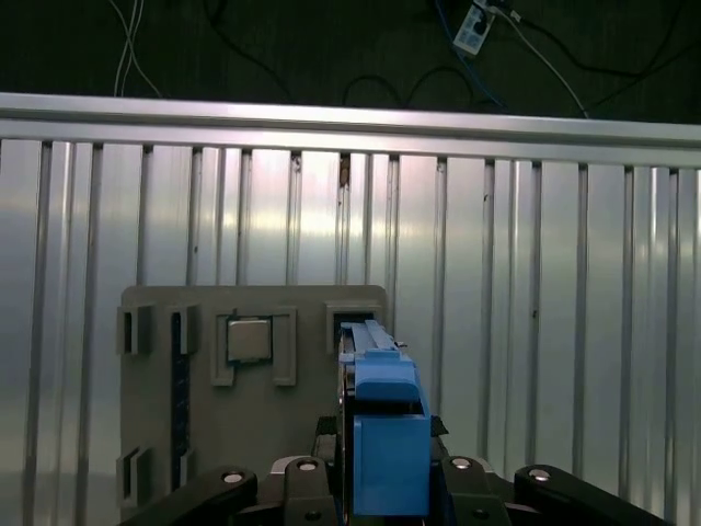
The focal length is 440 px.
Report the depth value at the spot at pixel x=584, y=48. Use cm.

About 124.1 cm.

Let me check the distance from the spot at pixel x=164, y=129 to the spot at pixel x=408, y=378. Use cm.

About 31.6 cm.

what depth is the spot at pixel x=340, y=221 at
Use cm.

About 35.6 cm.

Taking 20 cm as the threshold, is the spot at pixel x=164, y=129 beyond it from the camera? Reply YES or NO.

YES.

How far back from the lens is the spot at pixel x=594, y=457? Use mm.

About 355 mm.

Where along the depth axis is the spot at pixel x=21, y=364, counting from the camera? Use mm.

About 341 mm.

